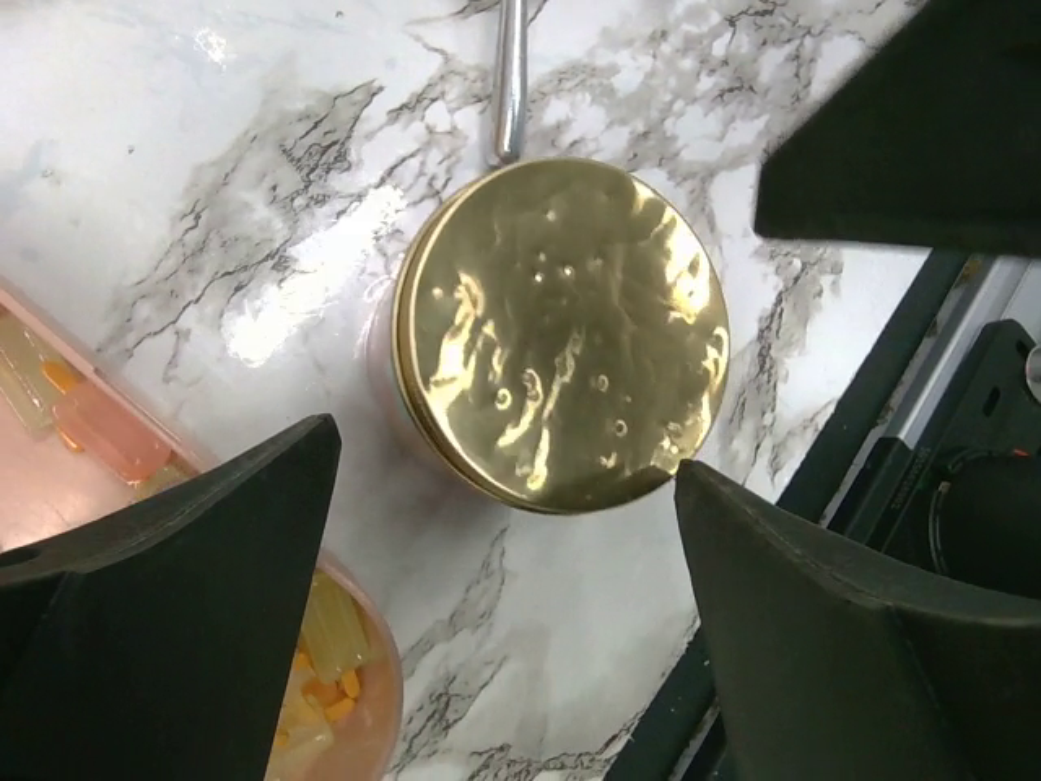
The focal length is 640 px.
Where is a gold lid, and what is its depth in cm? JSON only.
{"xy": [561, 332], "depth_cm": 14.6}
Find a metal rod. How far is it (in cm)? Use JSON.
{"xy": [509, 74], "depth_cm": 19.9}
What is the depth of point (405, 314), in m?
0.134
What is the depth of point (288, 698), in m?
0.164
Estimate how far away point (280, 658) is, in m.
0.126
